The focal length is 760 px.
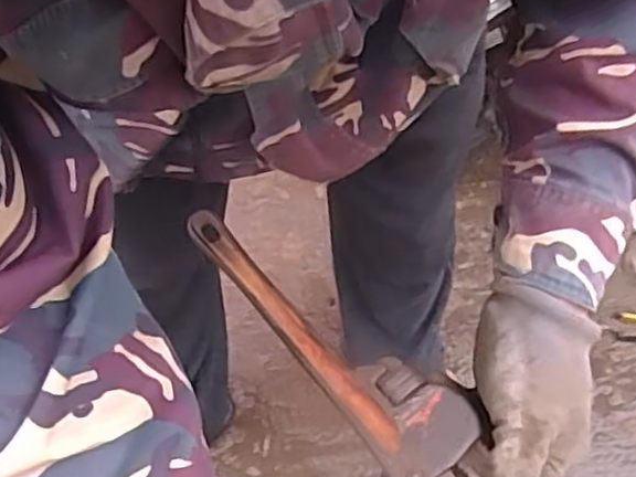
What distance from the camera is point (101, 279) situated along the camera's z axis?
1.225 ft

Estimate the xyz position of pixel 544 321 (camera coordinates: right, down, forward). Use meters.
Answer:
(0.122, 0.045, 0.405)

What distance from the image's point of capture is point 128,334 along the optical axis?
39.4cm

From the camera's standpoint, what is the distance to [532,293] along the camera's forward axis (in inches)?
16.40

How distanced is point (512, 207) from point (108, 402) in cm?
24.9

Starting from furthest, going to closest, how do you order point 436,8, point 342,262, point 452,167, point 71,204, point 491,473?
1. point 342,262
2. point 452,167
3. point 436,8
4. point 491,473
5. point 71,204

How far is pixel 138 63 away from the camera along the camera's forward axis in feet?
1.030

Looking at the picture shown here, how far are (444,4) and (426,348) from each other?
2.127ft

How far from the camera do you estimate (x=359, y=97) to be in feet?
2.042

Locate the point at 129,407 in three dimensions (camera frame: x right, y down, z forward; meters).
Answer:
(-0.095, 0.085, 0.378)

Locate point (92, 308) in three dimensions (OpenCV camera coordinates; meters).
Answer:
(-0.109, 0.034, 0.365)

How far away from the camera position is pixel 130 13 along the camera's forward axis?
29.0cm

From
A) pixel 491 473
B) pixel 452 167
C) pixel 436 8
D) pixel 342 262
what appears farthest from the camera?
pixel 342 262

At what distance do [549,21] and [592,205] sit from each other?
4.12 inches

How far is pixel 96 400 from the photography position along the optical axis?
372 millimetres

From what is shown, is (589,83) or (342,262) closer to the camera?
(589,83)

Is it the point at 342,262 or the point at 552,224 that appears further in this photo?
the point at 342,262

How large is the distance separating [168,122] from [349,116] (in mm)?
154

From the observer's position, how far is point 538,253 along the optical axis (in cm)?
42.0

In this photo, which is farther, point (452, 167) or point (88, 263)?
point (452, 167)

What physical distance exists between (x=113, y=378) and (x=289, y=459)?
873 mm

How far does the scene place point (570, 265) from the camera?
41.2 cm

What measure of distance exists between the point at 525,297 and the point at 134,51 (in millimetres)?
244
